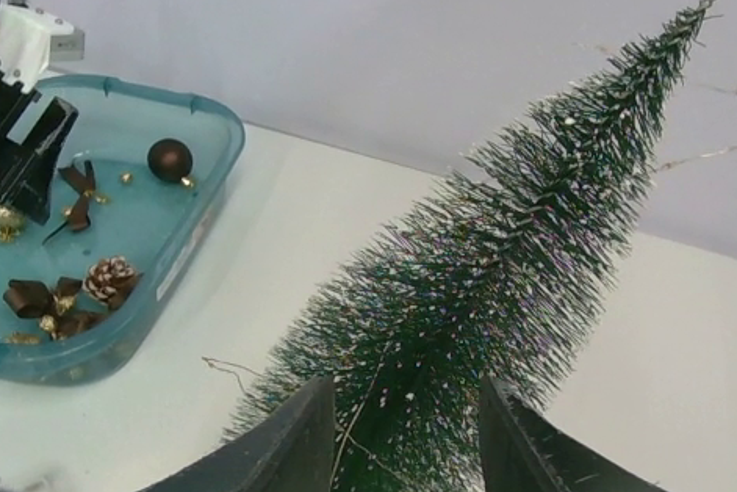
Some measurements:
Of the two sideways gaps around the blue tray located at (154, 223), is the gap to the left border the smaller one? yes
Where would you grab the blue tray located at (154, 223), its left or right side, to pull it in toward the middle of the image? right
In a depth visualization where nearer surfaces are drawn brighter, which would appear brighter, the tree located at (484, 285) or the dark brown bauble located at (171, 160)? the tree
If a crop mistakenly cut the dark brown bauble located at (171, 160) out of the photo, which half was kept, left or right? right
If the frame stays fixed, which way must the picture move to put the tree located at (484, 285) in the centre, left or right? left
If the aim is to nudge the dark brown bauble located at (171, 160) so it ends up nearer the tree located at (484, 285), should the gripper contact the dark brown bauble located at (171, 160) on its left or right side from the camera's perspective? left
